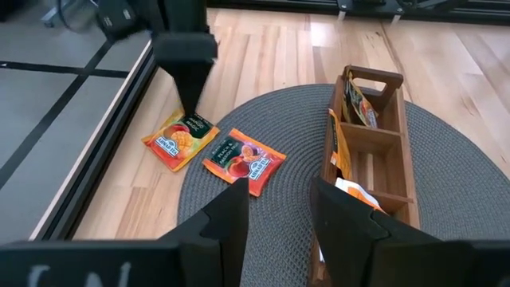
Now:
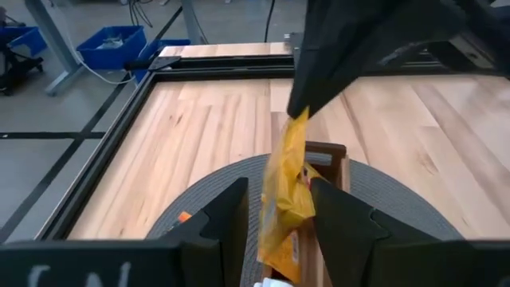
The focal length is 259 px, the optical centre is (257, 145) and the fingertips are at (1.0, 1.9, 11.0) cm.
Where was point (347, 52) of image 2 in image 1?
out of view
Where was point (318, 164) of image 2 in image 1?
[369, 93]
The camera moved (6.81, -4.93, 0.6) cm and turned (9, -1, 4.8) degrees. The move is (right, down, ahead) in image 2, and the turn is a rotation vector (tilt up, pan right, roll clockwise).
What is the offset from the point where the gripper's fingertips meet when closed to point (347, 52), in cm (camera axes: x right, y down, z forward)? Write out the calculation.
Same point in image 1: out of view, so can't triangulate
Depth by eye ≈ 12.4 cm
Right of the camera = (x − centre x) × depth / focal length = (347 − 257) × 12.4 / 259 = 4.3 cm
Down from the camera = (y − centre y) × depth / focal length = (52 − 145) × 12.4 / 259 = -4.5 cm
From the fingertips = (right, down, depth) − fingertips = (4.3, -4.5, 12.4) − (1.0, 1.9, 11.0) = (3.3, -6.4, 1.4) cm
Between the fingers? no
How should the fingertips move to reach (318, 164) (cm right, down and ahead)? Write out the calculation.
Same point in image 1: (369, 93)
Lens distortion: small
Without the rotation = (369, 93) rotated by (-9, 1, -4.8) degrees = (369, 125)
Shift in x = 369 − 318 = 51 px
Pixels from centre = 369 − 257 = 112 px
Depth = (focal length × move right − pixels from centre × move ahead) / shift = (259 × 6.81 − 112 × 0.6) / 51 = (1763.79 − 67.2) / 51 = 1696.59 / 51 = 33.3 cm
Right of the camera = (x − centre x) × depth / focal length = (318 − 257) × 33.3 / 259 = 7.8 cm
Down from the camera = (y − centre y) × depth / focal length = (164 − 145) × 33.3 / 259 = 2.4 cm
From the fingertips = (right, down, depth) − fingertips = (7.8, 2.4, 33.3) − (1.0, 1.9, 11.0) = (6.8, 0.5, 22.3) cm
Between the fingers? no
